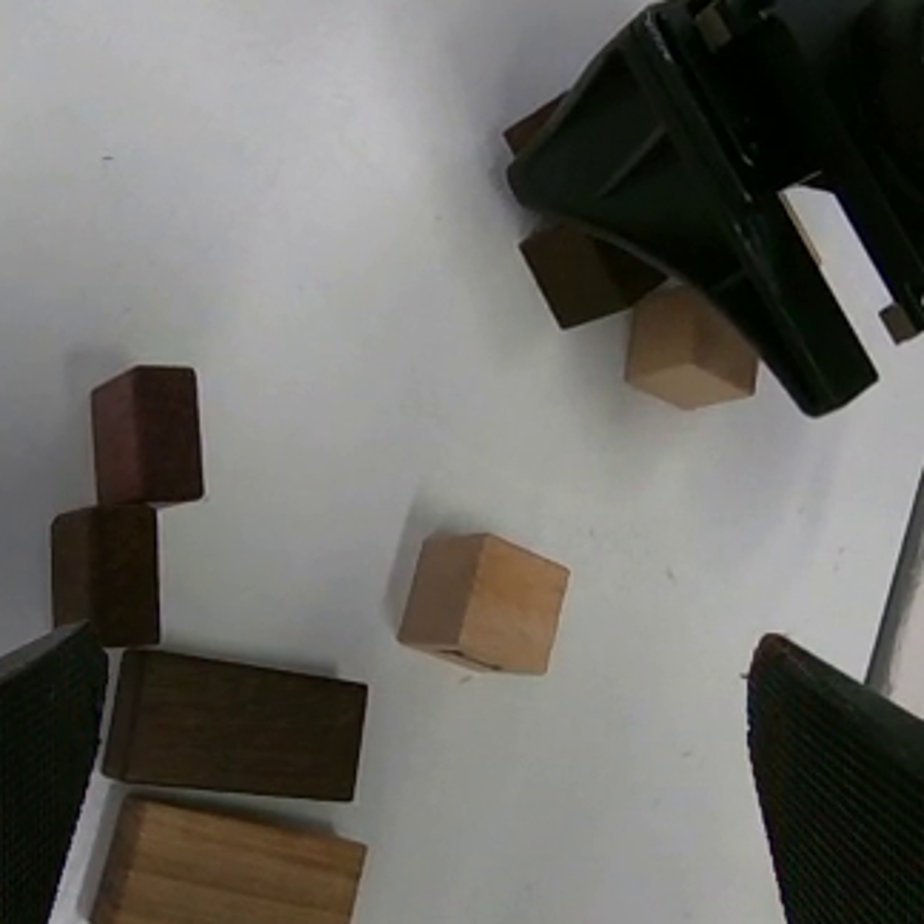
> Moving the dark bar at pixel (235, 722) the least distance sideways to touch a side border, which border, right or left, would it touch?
Left.
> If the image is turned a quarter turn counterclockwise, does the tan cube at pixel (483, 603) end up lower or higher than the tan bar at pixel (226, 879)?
Higher.
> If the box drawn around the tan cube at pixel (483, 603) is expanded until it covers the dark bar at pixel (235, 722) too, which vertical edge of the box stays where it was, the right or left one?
Right.
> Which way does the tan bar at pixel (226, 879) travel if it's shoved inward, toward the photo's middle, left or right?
Right.
